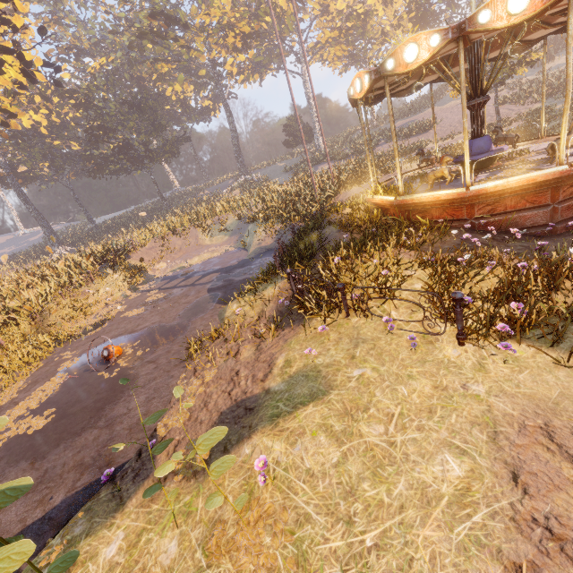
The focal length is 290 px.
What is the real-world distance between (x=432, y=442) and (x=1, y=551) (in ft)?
12.9

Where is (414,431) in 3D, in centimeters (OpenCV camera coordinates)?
(152, 172, 338)

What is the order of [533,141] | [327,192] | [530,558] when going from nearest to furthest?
[530,558] → [533,141] → [327,192]

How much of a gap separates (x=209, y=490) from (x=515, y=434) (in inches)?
145

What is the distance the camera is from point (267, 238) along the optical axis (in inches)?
642

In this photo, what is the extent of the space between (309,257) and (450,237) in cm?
411

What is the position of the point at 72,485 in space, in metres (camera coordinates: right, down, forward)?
(-3.58, 3.34, 4.81)

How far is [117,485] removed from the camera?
172 inches

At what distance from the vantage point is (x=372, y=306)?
5375 mm

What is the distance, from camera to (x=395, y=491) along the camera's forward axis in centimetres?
288

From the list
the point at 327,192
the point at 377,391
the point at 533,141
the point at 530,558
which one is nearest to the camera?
the point at 530,558

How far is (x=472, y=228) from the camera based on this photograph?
8250 millimetres

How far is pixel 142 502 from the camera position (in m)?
4.00

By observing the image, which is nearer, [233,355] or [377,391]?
[377,391]

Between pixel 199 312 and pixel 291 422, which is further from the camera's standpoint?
pixel 199 312

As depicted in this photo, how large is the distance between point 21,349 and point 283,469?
12.7 metres

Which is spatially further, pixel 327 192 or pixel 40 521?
pixel 327 192

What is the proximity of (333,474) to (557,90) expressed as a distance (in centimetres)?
3319

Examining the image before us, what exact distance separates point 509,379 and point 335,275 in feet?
13.6

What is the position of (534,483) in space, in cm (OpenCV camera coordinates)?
(226, 180, 262)

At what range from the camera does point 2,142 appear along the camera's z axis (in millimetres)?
37750

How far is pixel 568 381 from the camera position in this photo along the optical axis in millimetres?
3420

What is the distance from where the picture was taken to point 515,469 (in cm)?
276
